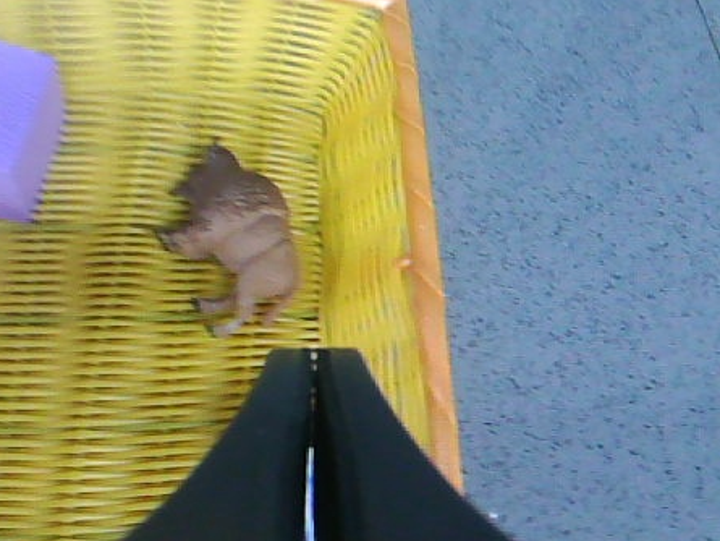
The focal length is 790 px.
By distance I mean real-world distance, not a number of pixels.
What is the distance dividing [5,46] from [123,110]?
2.96 inches

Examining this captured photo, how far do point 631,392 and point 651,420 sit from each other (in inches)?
0.59

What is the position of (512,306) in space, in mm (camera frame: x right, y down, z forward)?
(77, 18, 412)

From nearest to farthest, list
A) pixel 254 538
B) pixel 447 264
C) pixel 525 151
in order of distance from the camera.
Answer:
pixel 254 538 < pixel 447 264 < pixel 525 151

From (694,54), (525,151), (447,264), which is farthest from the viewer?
(694,54)

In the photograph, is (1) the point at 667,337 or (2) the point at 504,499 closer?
(2) the point at 504,499

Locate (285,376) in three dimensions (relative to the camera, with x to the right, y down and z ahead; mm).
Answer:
(-9, 13, 102)

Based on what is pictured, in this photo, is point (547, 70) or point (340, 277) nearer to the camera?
point (340, 277)

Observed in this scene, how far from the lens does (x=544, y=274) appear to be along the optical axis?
1.387ft

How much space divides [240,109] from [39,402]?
0.585 ft

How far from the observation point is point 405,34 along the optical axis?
0.395 meters

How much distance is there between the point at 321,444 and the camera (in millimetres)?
95

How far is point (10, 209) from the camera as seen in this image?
0.358m

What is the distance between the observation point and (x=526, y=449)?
0.384 m

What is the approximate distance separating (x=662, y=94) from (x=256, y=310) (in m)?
0.284

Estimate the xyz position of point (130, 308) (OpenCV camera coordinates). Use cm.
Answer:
(-10.7, 1.8, 37.0)

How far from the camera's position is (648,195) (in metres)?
0.454

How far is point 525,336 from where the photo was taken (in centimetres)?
40.7

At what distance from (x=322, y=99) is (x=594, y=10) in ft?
0.649

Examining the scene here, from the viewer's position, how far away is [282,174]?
0.411m

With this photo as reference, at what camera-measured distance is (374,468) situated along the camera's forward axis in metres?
0.082

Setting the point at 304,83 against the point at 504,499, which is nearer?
the point at 504,499

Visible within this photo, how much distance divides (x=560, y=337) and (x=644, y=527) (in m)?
0.091
